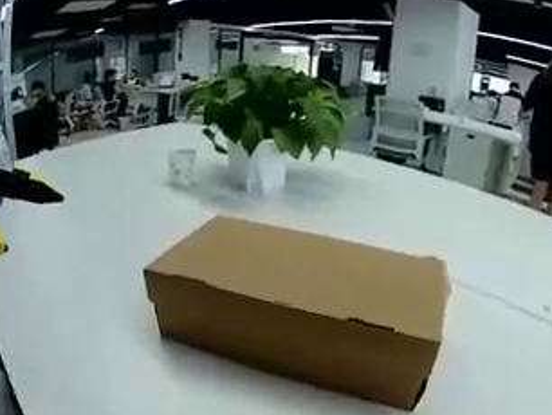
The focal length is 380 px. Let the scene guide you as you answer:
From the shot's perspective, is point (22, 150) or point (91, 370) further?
point (22, 150)

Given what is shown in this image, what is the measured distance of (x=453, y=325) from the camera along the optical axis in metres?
0.435

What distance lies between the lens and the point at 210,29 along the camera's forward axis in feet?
21.076

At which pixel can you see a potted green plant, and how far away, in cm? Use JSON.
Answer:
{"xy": [264, 121], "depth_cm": 79.3}

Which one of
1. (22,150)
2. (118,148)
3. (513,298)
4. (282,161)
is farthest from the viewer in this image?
(22,150)

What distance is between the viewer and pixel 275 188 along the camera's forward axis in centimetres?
92.1

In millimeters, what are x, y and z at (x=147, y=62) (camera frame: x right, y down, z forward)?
(-2437, -2801, 6559)

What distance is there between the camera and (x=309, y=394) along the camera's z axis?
0.334 metres

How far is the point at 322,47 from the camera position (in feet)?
19.710

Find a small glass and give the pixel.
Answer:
[181,166]

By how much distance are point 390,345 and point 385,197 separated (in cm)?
65.3

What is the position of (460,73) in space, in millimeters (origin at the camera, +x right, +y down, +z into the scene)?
(2700, -2170, 5086)

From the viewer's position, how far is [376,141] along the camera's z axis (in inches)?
135.90

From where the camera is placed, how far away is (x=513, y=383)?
33.2 centimetres

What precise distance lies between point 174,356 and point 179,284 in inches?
3.36

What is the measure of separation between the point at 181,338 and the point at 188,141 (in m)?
1.191

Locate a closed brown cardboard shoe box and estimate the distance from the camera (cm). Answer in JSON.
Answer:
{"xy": [302, 304], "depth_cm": 32.4}

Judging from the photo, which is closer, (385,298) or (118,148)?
(385,298)

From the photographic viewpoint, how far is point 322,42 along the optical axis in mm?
5982

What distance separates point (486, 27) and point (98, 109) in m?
6.439
